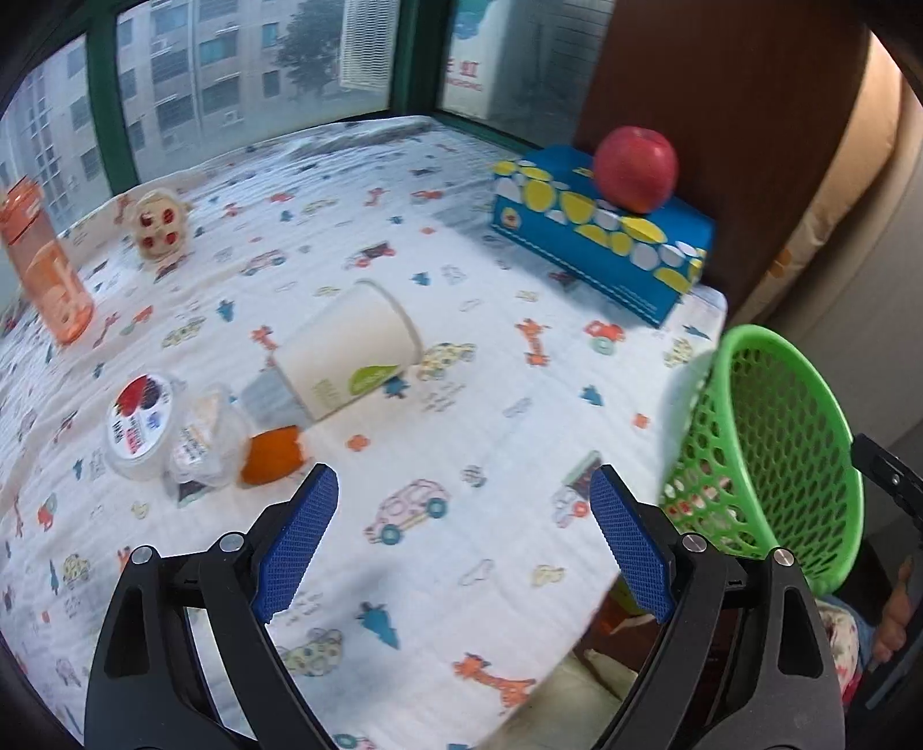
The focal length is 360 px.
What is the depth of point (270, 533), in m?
0.072
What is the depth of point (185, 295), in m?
0.276
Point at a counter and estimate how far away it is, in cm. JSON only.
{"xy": [491, 404], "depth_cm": 25.2}
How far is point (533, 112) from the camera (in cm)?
85.3
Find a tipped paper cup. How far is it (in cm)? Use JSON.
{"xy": [352, 352], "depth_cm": 20.3}
